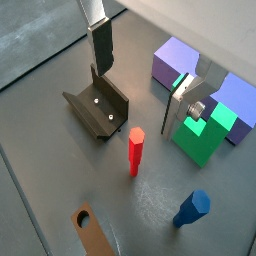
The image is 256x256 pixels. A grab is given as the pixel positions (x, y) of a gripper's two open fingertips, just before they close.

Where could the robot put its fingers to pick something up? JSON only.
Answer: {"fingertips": [[180, 190], [204, 231]]}

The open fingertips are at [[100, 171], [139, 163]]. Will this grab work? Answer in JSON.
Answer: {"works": false, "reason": "finger_hits_object"}

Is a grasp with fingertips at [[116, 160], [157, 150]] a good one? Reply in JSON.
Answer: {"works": true}

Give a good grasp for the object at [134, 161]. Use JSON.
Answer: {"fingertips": [[122, 147], [149, 151]]}

